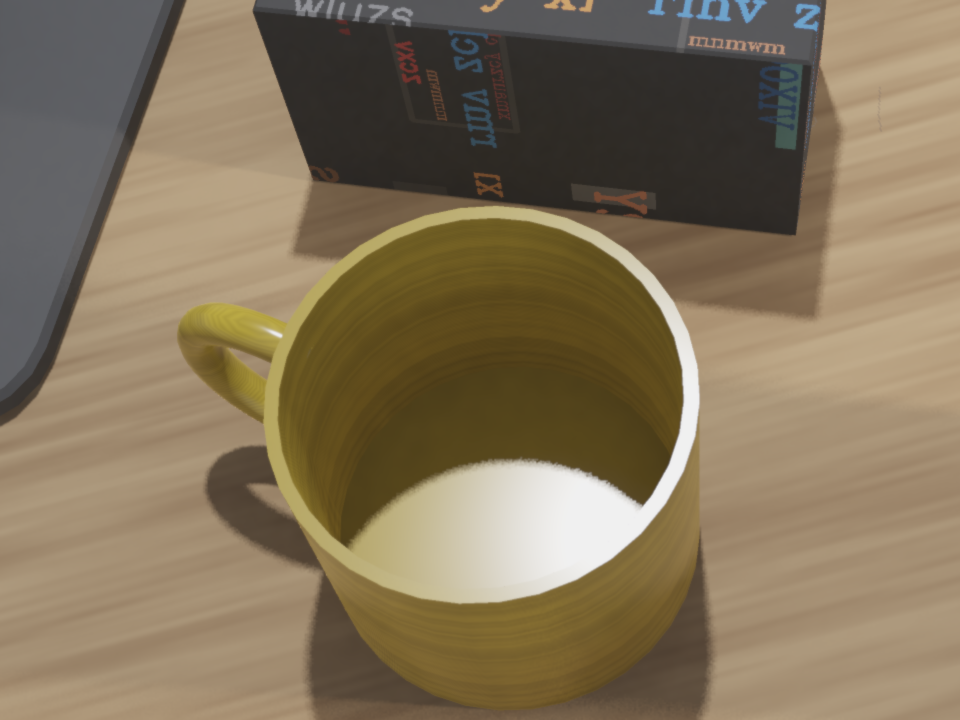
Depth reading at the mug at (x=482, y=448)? Roughly 0.458 m.
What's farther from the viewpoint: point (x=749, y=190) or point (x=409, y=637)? Point (x=749, y=190).
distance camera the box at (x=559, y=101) Roughly 0.444 m.
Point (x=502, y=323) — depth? Roughly 0.445 m.
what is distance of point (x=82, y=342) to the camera Roughly 0.489 m.
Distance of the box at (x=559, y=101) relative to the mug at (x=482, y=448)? Roughly 0.089 m.
